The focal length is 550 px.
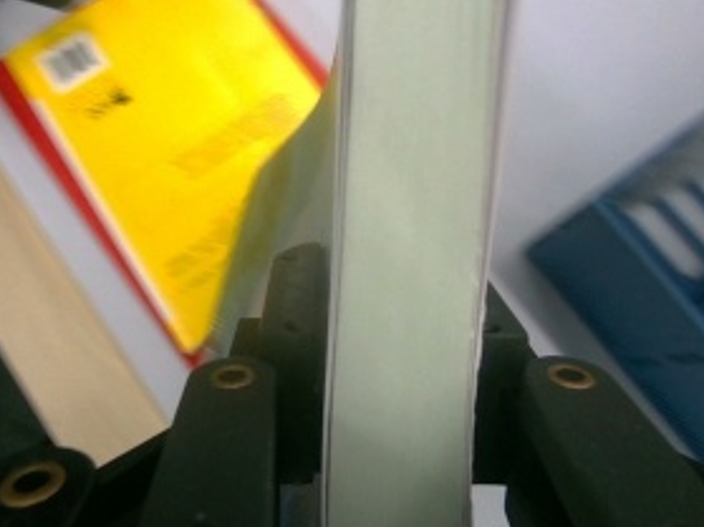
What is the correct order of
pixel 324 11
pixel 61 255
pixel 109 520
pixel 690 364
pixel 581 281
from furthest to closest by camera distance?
pixel 324 11, pixel 61 255, pixel 581 281, pixel 690 364, pixel 109 520

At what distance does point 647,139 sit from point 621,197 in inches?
2.27

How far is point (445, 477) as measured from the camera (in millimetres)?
69

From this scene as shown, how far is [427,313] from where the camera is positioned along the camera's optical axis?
0.222ft

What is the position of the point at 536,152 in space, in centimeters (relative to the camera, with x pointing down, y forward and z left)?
(-7.0, 34.9, -11.5)

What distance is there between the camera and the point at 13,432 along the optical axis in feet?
1.261

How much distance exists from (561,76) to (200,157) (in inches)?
9.30

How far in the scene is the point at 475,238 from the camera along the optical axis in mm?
67

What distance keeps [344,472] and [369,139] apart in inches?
1.62

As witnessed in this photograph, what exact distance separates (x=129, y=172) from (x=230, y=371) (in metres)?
0.266

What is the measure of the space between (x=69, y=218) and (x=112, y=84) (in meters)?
0.086

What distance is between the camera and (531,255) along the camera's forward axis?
330 millimetres

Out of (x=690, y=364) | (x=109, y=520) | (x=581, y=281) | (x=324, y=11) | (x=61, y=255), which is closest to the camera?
(x=109, y=520)

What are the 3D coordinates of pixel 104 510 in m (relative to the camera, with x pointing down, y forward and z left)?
(0.028, 0.061, 0.028)

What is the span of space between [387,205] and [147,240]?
0.261 m

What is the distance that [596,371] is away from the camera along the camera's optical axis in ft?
0.253

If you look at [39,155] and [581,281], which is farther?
[39,155]

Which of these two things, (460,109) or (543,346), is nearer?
(460,109)

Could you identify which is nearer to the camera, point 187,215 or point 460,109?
point 460,109

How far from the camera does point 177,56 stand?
0.321 m

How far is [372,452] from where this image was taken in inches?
2.69

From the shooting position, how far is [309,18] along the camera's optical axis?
36.1 centimetres

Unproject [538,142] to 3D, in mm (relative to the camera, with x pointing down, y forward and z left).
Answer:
(-76, 350, -117)
